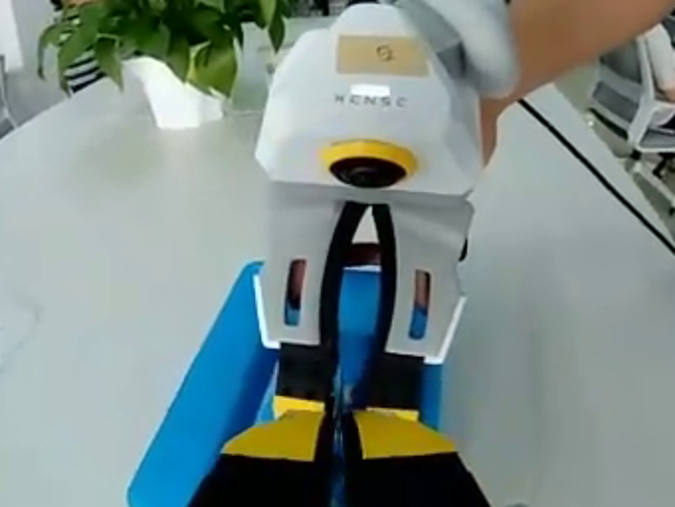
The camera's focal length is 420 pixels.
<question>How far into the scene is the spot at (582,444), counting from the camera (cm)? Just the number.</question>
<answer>19.2</answer>
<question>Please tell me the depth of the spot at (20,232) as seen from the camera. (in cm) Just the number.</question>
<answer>39.7</answer>
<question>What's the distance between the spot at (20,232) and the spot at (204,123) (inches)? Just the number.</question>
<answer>12.8</answer>
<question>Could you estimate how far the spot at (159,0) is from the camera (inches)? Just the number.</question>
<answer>16.7</answer>
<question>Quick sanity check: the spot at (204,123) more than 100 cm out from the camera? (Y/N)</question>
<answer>N</answer>
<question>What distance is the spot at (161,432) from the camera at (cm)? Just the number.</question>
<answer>16.7</answer>
